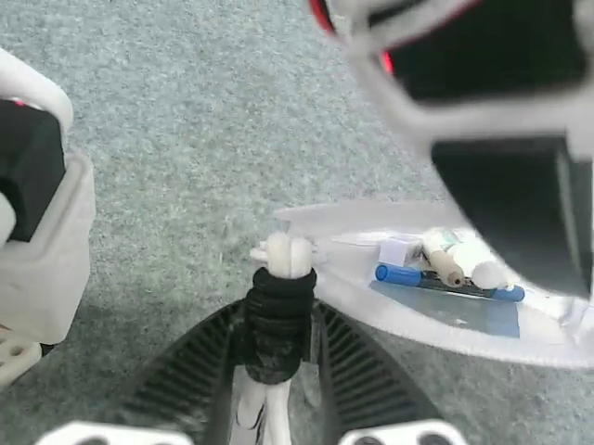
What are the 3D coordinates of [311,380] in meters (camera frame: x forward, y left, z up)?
(0.235, -0.004, -0.088)

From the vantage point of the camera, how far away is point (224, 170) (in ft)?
0.98

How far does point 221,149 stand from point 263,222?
69 mm

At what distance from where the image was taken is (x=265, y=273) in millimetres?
121

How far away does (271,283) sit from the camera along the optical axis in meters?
0.12

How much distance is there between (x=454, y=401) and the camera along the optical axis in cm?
25.6

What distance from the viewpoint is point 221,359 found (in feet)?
0.33

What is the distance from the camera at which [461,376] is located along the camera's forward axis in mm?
267

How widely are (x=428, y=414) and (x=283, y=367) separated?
45mm

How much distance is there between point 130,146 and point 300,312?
0.22 metres

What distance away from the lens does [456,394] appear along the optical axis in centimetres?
25.9

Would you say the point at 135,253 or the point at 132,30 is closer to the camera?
the point at 135,253

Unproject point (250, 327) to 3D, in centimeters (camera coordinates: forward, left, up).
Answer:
(11.6, 1.5, -2.9)

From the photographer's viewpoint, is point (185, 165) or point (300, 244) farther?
point (185, 165)

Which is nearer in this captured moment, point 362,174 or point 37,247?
point 37,247

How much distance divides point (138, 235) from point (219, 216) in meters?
0.05

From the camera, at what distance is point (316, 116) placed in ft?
1.21

